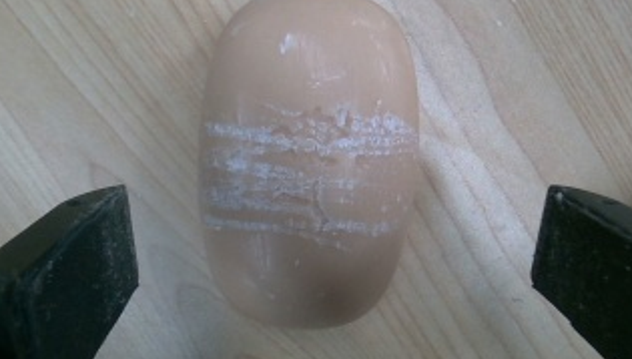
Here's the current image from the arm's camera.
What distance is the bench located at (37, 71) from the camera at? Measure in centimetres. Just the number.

12.8

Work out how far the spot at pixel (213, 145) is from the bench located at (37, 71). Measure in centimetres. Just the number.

6.5

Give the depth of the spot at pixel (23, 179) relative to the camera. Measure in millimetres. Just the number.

132

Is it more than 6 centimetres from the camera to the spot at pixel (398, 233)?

yes

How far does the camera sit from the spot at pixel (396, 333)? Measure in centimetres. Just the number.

14.0

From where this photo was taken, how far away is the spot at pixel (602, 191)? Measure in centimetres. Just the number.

13.5

